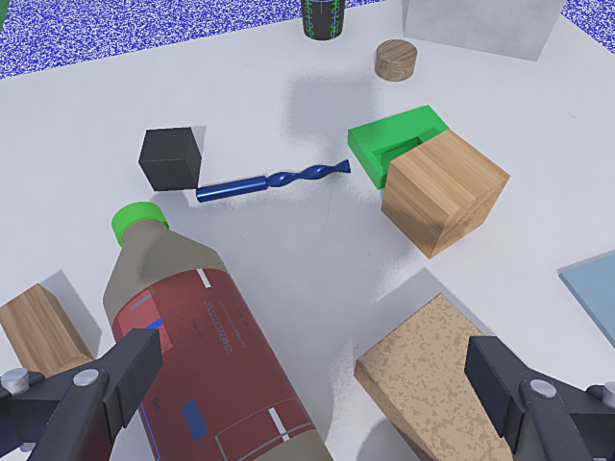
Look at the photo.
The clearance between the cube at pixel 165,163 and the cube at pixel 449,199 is 137 mm.
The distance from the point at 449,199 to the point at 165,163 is 188 mm.
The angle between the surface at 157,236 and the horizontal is 35°.
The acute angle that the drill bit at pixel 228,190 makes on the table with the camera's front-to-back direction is 80°.
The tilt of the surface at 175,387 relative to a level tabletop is 16°.
